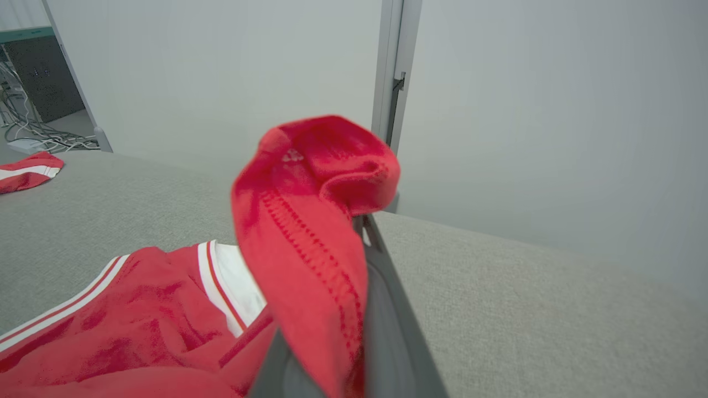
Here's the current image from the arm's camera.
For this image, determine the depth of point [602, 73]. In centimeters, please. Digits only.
41
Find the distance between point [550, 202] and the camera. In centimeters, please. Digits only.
54
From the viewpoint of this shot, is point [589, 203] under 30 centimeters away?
no
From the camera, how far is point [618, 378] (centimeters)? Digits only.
20
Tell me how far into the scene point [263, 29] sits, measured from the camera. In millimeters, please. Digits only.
552
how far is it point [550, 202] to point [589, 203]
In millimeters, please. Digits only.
66
